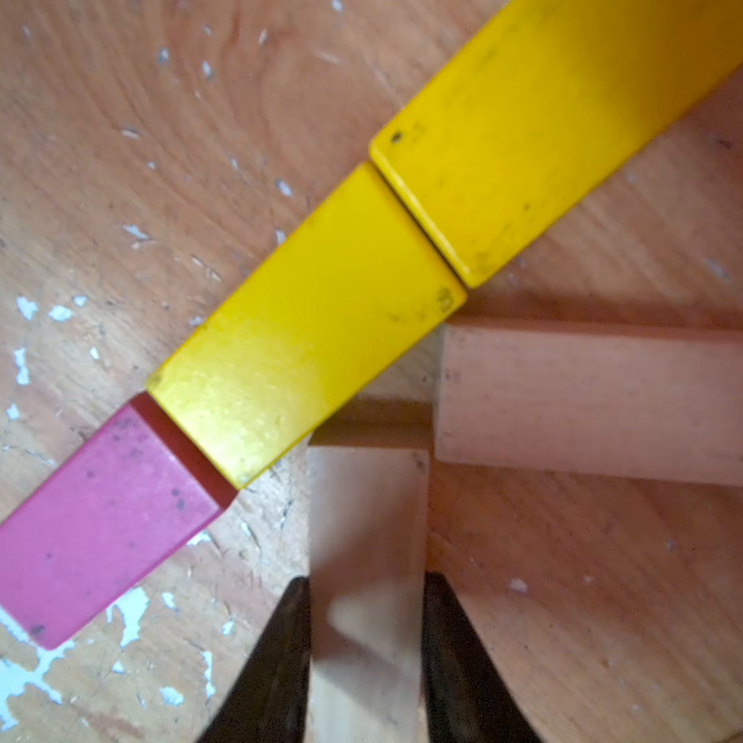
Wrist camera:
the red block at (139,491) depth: 85 millimetres.
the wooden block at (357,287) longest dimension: 57 millimetres.
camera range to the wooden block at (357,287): 73 millimetres.
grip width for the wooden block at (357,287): 27 millimetres.
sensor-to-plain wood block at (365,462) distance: 82 millimetres.
